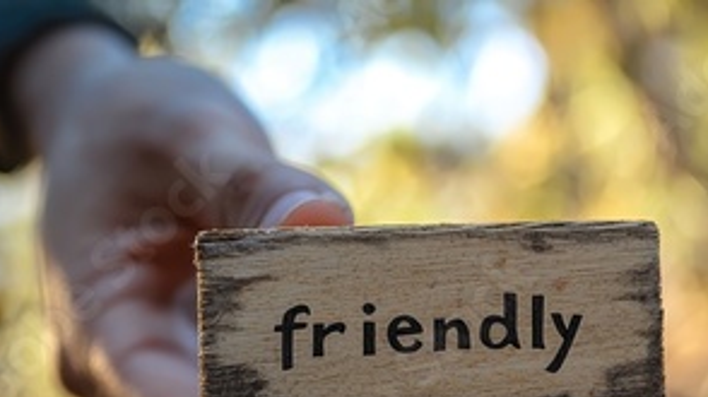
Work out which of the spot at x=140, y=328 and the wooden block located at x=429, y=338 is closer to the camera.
The wooden block located at x=429, y=338.

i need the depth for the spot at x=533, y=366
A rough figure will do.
45 centimeters.

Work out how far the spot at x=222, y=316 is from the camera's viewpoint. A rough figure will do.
45 centimeters.

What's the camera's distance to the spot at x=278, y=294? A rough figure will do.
45 centimeters.

